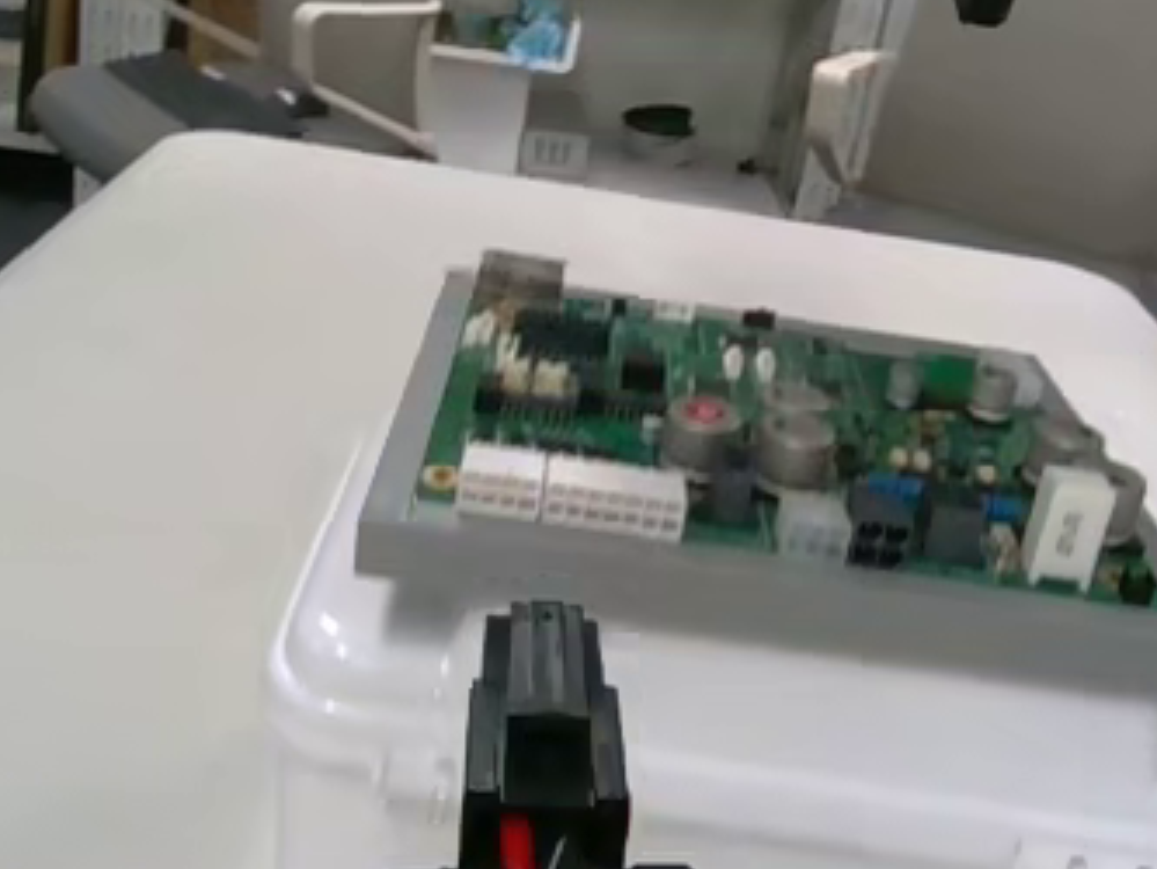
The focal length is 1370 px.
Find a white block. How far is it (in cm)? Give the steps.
Position in the image: (1068, 526)
Edges: (1054, 578), (1083, 470)
Size in pixels = √((1083 - 1054)² + (578 - 470)²) = 112 px
Physical size ≈ 2.5 cm
Distance = focal length · physical size / size in pixels = 1370 · 2.5 / 112 = 30.6 cm
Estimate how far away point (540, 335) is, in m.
0.391
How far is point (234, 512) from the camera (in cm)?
56.5
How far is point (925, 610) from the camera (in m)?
0.297
